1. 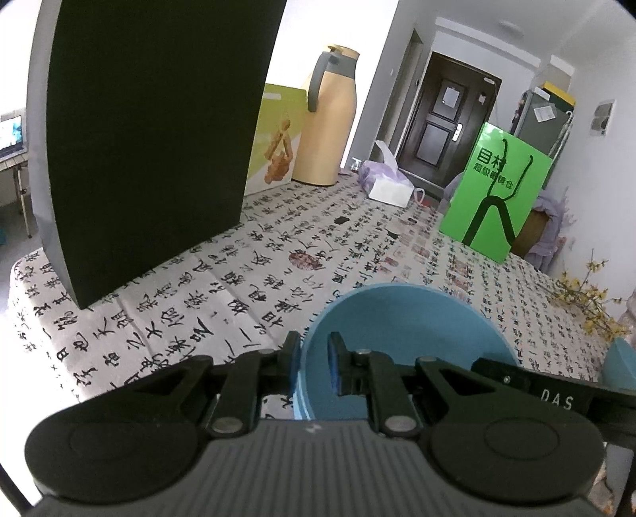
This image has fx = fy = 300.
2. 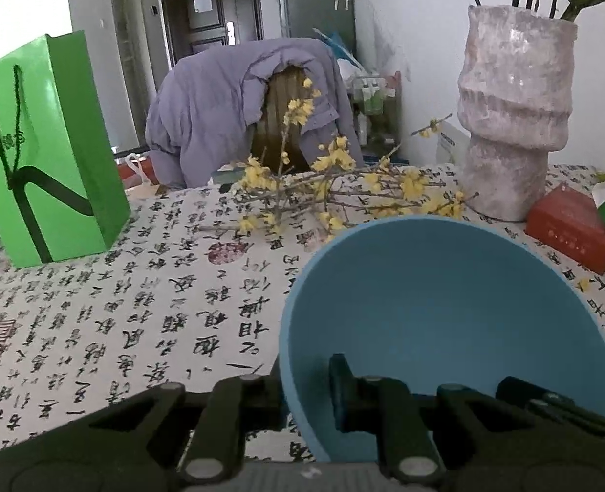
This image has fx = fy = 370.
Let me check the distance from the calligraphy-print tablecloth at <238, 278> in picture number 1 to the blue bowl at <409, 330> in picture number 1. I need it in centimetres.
Approximately 20.8 cm.
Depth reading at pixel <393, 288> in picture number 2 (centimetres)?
About 19.8 cm.
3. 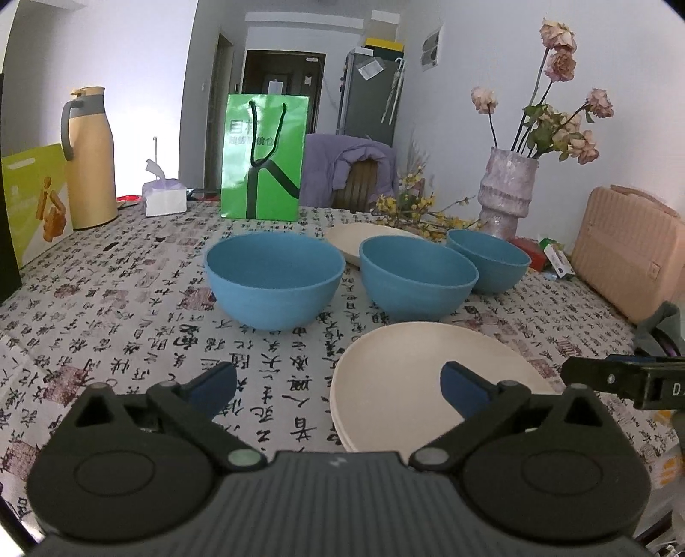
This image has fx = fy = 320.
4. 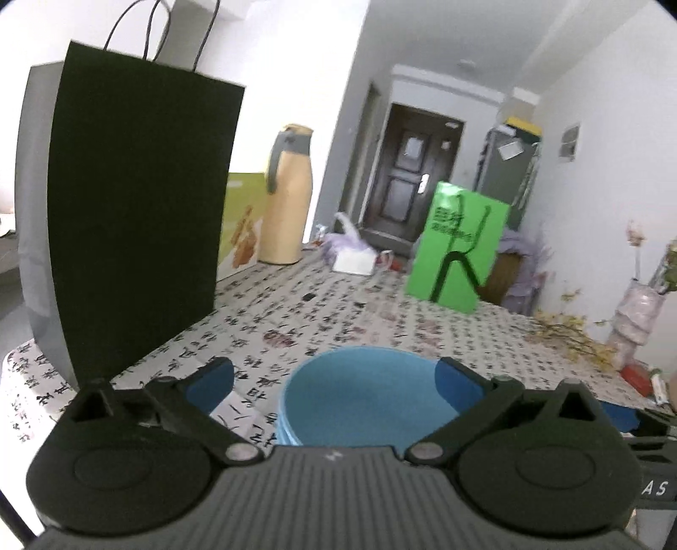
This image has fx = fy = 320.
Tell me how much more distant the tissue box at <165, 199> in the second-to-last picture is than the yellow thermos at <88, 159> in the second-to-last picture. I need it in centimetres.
It's 16.1 cm deeper.
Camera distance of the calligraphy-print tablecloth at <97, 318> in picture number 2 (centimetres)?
Close to 32.2 cm.
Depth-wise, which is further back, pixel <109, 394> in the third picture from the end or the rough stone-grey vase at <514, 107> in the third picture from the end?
The rough stone-grey vase at <514, 107> in the third picture from the end.
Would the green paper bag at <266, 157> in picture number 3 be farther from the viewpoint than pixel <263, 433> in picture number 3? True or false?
true
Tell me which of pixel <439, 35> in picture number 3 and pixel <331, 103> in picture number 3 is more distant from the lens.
Looks like pixel <331, 103> in picture number 3.
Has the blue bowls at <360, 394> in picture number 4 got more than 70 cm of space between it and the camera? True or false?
false
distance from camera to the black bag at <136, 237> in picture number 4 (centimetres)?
That's 28.3 cm.
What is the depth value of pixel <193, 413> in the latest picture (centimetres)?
About 7.4 cm.
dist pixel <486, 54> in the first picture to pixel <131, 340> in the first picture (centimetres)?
About 552.9 cm apart.
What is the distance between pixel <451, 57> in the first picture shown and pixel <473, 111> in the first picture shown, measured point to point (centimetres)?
Best guess: 100.8 cm.
